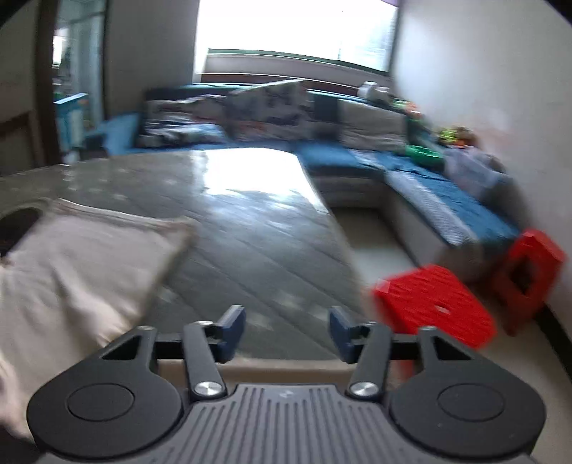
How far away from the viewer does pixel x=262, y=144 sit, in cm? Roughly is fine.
171 cm
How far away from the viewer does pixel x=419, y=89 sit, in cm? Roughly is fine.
210 cm
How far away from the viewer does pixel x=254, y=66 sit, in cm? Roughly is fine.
223 cm
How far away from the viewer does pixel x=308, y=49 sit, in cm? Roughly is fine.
230 cm
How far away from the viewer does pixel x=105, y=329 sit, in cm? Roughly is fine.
19 cm
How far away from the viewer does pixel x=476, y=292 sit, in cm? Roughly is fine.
127 cm
